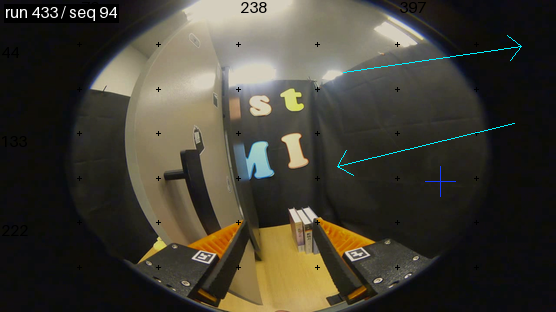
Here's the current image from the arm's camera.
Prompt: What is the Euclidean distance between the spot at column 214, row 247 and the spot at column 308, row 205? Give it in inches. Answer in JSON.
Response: {"value_in": 36.7}

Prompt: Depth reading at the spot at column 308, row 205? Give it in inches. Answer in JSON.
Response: {"value_in": 36.7}

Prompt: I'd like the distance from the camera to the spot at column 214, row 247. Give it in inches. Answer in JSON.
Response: {"value_in": 3.2}

